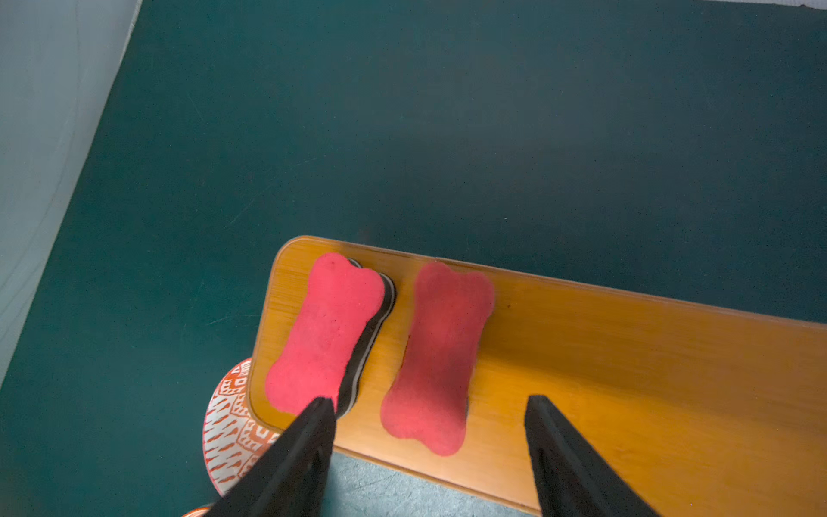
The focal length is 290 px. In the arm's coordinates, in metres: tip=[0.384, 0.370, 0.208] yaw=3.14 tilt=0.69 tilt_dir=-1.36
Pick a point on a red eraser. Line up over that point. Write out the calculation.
Red eraser: at (423, 412)
Spot straight below the gripper: (440, 401)
Error right in the image ≈ -0.007 m
Error up in the image ≈ -0.004 m
Image right, in the arm's axes = (cos(yaw), sin(yaw)) = (cos(3.14), sin(3.14)) = (-1.000, 0.002)
Image up, in the arm's axes = (-sin(yaw), cos(yaw)) = (-0.002, -1.000)
Move = error right × image right + error up × image up = -0.007 × (-1.000, 0.002) + (-0.004) × (-0.002, -1.000) = (0.007, 0.004) m
Goal = tip + move = (0.384, 0.370) + (0.007, 0.004) = (0.391, 0.374) m
Distance to move = √(0.007² + 0.004²) = 0.008 m
Lined up already (within 0.02 m)? 0.008 < 0.02, so yes
